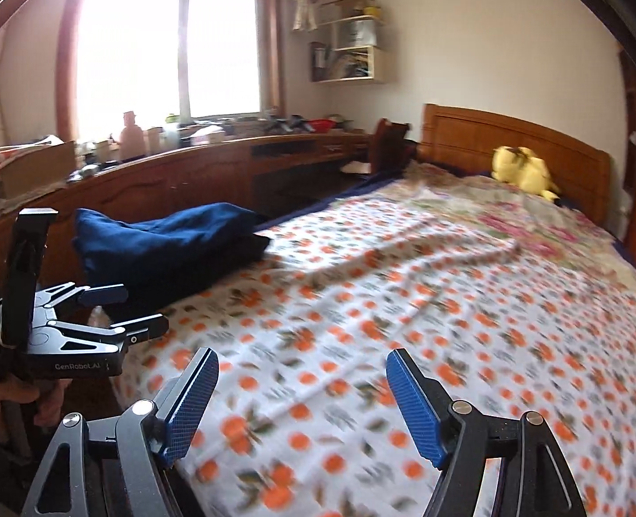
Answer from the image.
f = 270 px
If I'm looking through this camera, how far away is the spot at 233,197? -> The spot at 233,197 sits about 1.200 metres away.
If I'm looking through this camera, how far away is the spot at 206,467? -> The spot at 206,467 sits about 0.167 metres away.
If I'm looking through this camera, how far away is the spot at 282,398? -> The spot at 282,398 sits about 0.250 metres away.
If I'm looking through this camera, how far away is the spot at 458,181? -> The spot at 458,181 sits about 1.332 metres away.
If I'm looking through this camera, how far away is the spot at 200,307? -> The spot at 200,307 sits about 0.379 metres away.
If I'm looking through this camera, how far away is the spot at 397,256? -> The spot at 397,256 sits about 0.535 metres away.
